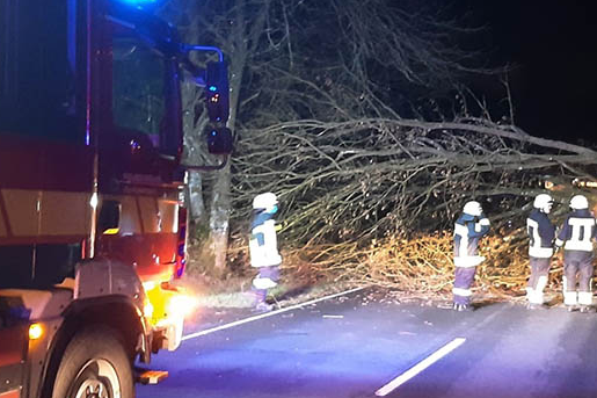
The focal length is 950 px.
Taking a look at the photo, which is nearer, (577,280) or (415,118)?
(577,280)

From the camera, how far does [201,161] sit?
17.6m

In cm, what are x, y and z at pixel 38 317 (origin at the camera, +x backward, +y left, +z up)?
(-490, 126, -58)

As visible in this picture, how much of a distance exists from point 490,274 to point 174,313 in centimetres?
1156

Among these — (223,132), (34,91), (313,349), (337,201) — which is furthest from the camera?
(337,201)

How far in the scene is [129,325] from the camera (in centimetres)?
592

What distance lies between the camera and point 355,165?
16729 millimetres

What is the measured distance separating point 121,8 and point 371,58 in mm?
12171

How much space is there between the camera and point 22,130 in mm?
4884

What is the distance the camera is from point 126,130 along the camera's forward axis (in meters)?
5.98

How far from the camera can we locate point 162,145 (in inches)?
255

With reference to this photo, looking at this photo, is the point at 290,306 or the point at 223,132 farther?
the point at 290,306

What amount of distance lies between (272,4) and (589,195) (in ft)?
22.9

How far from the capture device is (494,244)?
17.9m

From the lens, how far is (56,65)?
17.1ft

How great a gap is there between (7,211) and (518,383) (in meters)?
5.70

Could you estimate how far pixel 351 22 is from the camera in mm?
17520

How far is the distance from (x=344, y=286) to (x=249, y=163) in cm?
292

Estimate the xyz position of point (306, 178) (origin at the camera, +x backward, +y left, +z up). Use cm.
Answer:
(-1639, -16, 36)

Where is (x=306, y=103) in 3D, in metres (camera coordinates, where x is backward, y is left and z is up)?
(-18.40, -0.18, 1.84)

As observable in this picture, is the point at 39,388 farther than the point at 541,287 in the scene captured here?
No

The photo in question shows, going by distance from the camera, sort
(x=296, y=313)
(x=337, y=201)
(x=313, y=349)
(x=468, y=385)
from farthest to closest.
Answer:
(x=337, y=201)
(x=296, y=313)
(x=313, y=349)
(x=468, y=385)

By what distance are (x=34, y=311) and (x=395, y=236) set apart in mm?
12822
